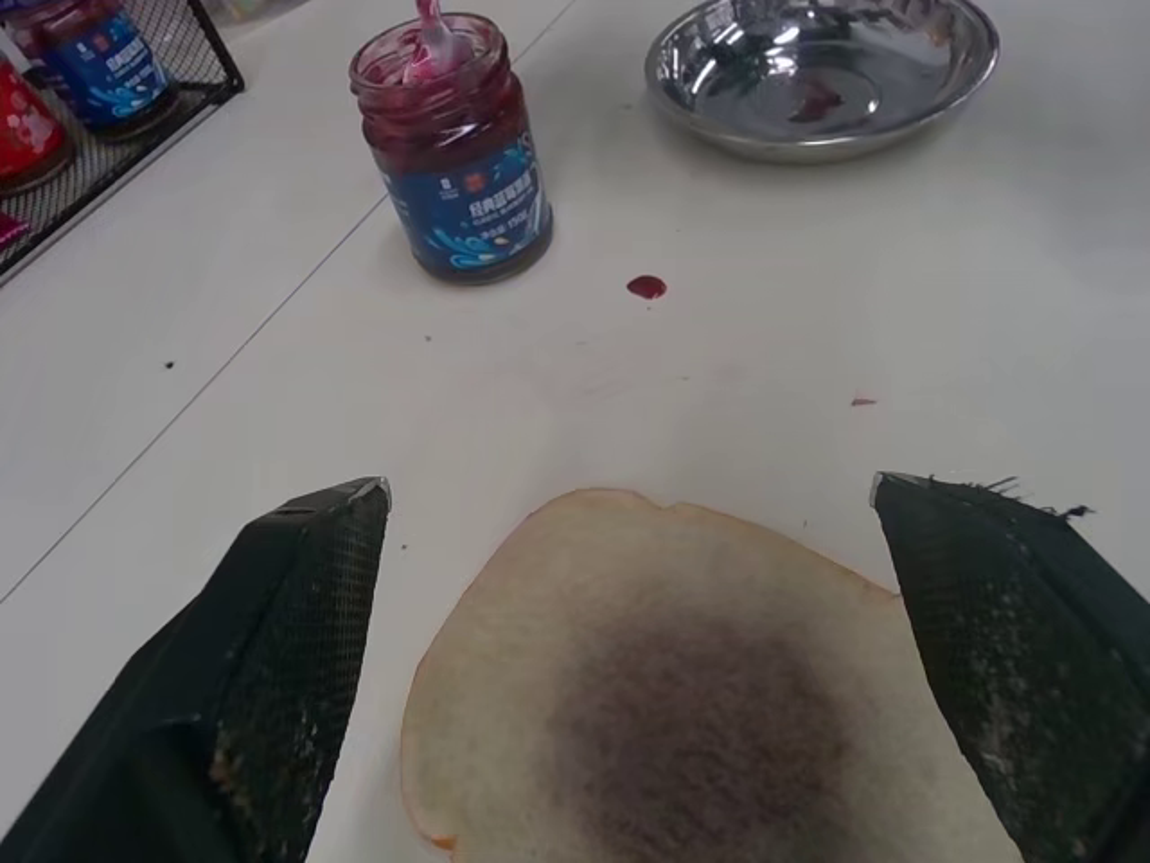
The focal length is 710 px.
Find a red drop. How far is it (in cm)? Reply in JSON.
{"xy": [647, 288], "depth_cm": 25.8}
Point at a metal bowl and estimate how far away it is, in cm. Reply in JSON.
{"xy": [823, 74], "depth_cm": 31.6}
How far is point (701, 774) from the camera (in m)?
0.150
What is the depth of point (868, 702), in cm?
15.2
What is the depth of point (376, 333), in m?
0.271
